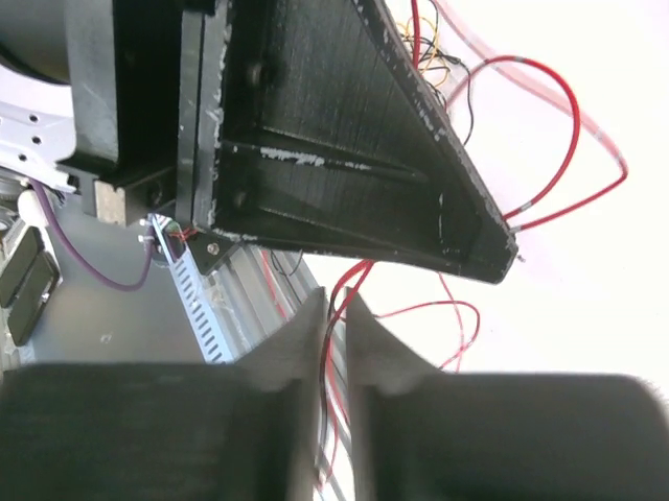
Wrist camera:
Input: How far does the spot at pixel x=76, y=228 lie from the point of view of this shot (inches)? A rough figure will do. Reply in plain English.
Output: In this image, the depth of the spot at pixel x=76, y=228 is roughly 26 inches.
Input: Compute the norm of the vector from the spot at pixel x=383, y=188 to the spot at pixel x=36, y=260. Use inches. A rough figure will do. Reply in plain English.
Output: The spot at pixel x=36, y=260 lies at a distance from the spot at pixel x=383, y=188 of about 31 inches.
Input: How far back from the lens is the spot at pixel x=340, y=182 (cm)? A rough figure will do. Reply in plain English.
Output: The spot at pixel x=340, y=182 lies at roughly 10 centimeters from the camera.
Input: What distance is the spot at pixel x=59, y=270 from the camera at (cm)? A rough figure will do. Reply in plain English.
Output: From the viewpoint of this photo, the spot at pixel x=59, y=270 is 66 centimeters away.
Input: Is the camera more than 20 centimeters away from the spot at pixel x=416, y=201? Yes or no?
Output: no
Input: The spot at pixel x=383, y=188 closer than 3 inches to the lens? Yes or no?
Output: no
